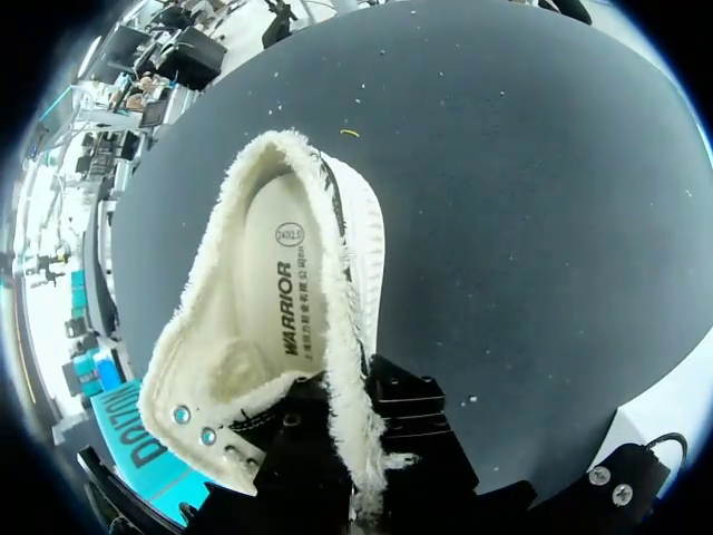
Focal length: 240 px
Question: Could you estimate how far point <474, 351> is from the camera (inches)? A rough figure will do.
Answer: about 4 inches

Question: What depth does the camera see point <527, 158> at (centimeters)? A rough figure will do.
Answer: about 9 centimeters

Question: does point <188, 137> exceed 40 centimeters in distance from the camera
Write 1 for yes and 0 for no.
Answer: 0

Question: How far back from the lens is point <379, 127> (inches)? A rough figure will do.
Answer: about 4 inches

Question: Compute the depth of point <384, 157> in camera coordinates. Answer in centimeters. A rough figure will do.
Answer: about 12 centimeters

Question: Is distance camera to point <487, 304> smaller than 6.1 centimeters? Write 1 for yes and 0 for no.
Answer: 0

